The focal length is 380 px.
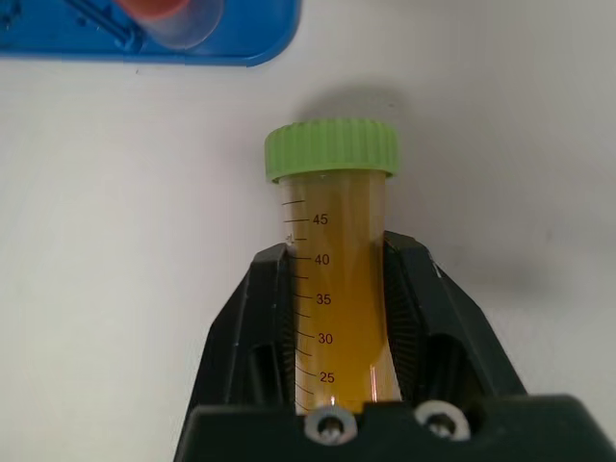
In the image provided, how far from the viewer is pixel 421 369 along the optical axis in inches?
2.70

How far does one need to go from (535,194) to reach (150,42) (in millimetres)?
128

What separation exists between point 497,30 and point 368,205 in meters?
0.067

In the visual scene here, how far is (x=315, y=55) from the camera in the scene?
118mm

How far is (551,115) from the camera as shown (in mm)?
105

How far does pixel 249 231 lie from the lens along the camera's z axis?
122mm

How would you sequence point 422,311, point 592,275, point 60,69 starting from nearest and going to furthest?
point 422,311, point 592,275, point 60,69

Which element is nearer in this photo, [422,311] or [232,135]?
[422,311]

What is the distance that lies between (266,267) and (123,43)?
0.312 ft

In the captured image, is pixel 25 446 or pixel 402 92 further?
pixel 25 446

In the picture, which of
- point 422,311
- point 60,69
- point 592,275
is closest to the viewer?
point 422,311

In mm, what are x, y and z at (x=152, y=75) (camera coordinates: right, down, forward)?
(-50, -51, 126)

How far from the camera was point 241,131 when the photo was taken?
12.2cm

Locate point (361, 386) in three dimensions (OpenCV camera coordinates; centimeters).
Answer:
(1.4, 3.9, 9.3)

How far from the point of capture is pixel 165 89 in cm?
12.6

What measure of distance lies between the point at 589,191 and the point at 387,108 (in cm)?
6.0

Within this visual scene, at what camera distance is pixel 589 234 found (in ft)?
0.340

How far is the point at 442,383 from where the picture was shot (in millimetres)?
67

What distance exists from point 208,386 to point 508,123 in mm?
102

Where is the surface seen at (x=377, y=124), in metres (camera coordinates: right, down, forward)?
(0.017, -0.024, 0.090)

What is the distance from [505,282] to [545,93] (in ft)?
0.177

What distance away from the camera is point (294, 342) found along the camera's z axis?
0.287 ft
